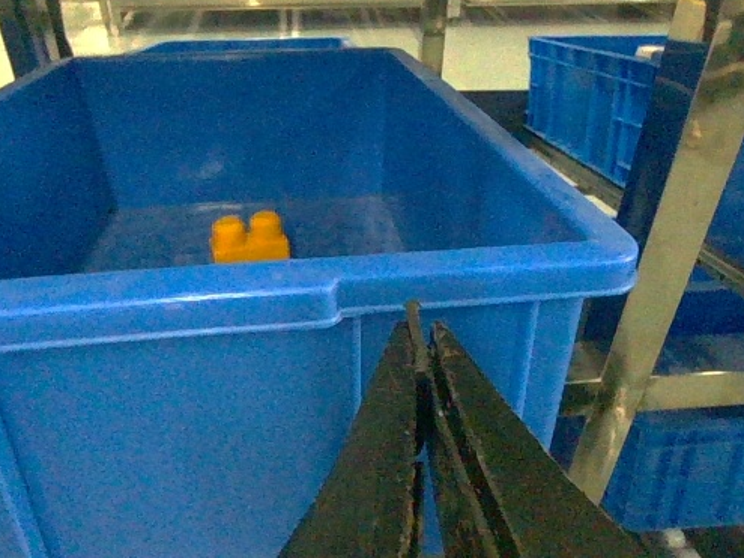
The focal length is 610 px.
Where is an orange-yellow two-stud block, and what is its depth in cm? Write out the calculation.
Location: (263, 242)
Edge pixels: (210, 240), (283, 234)
Apparent span = sqrt((283 - 210)**2 + (240 - 234)**2) = 73 px
Physical span ~ 6.2 cm
Depth = focal length * physical span / apparent span = 610 * 6.2 / 73 = 51.8 cm
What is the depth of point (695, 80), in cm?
31.3
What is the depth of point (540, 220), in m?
0.28
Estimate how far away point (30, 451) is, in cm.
22.6
